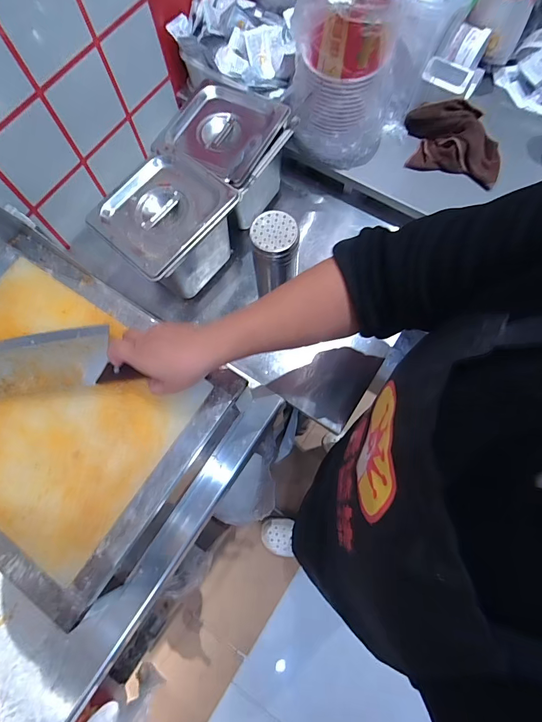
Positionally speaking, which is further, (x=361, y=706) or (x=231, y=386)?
(x=361, y=706)

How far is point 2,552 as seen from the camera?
16.59 inches

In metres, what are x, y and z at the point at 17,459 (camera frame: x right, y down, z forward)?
(-0.311, 0.121, 0.456)

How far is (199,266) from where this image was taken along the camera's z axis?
0.590 m

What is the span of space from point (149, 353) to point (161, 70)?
1.965ft

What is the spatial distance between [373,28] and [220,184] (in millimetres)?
268

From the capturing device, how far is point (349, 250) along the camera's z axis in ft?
1.238

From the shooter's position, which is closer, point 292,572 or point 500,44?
point 500,44

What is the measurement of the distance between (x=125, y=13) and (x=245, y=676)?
159.8cm

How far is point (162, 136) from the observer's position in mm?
559

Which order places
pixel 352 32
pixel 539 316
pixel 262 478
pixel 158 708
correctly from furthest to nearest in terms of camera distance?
pixel 158 708 > pixel 262 478 > pixel 352 32 > pixel 539 316

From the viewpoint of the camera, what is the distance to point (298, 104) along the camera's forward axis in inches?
22.05

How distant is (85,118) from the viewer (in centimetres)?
68.4

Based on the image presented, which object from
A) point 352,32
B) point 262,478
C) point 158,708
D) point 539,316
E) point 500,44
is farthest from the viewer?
point 158,708

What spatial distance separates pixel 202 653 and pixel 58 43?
1.551 metres

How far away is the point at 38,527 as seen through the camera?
0.430 meters

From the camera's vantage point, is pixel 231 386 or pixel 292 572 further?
pixel 292 572

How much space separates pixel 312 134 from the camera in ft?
2.027

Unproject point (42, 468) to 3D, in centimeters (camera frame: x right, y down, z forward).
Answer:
(-27.8, 13.1, 45.1)

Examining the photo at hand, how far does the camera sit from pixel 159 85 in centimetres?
69.7

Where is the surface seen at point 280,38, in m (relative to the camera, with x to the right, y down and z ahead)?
(0.017, -0.542, 0.624)

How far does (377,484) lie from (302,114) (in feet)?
1.817

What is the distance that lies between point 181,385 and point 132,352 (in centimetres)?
6.3
